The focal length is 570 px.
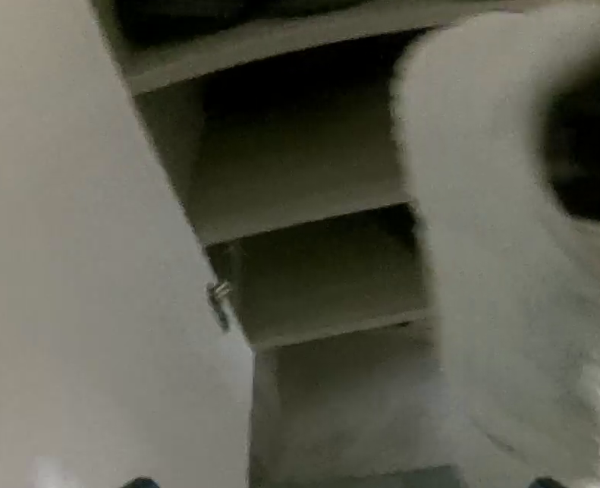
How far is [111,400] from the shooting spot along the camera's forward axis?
396 mm

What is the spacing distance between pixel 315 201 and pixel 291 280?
187 millimetres

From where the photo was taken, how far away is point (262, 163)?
637mm

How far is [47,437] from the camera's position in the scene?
0.31 meters

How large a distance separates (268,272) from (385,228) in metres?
0.16

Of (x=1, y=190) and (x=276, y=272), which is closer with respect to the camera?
(x=1, y=190)

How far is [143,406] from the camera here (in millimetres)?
439

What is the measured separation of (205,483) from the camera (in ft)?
1.68

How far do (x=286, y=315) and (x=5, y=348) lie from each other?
0.43 m

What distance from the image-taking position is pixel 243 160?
652 millimetres

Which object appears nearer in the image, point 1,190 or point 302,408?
point 1,190

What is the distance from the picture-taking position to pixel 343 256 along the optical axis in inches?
29.05

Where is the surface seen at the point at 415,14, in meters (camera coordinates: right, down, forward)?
(0.087, -0.188, 0.427)

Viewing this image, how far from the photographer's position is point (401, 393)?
0.78 m

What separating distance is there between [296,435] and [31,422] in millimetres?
530

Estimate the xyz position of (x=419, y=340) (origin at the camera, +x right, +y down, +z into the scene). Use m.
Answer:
(0.180, 0.144, 0.842)

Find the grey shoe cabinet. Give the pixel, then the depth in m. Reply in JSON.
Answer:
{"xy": [324, 259], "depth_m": 0.741}
